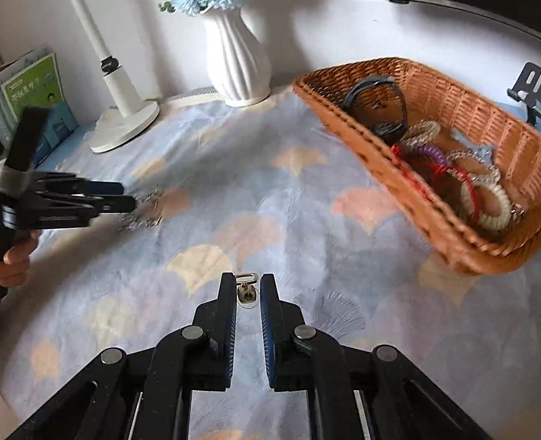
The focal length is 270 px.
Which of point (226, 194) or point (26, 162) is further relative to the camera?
point (226, 194)

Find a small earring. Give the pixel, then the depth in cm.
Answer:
[247, 295], 12.5 cm

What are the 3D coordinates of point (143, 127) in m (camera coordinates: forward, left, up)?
(0.405, 0.219, 0.162)

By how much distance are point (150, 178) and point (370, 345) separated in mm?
298

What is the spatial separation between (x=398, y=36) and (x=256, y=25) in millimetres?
234

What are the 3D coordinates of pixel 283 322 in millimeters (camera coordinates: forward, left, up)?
(90, -5, -37)

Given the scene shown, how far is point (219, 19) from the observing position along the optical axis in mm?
278

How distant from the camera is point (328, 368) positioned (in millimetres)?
64

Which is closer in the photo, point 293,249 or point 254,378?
point 254,378

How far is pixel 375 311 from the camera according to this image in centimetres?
15.8

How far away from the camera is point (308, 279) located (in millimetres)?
183

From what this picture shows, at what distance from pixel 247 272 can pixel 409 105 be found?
11.66 inches

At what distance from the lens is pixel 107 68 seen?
37.1cm

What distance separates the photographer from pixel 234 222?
23.2 centimetres

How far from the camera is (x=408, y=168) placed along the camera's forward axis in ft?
0.478

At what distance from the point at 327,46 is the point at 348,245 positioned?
1.131 ft

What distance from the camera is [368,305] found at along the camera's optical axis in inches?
6.37

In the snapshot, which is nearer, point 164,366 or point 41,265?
point 164,366
